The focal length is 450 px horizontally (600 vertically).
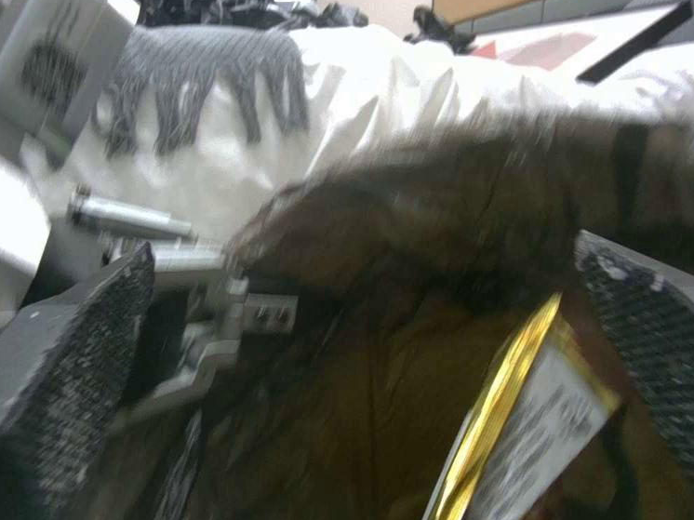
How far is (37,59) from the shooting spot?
5.25 inches

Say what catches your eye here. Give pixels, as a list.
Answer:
- yellow wrapper (521, 438)

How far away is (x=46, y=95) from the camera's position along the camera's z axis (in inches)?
5.43

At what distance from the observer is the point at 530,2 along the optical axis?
1.972 m

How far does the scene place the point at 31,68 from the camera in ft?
0.436

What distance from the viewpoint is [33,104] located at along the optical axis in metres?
0.136
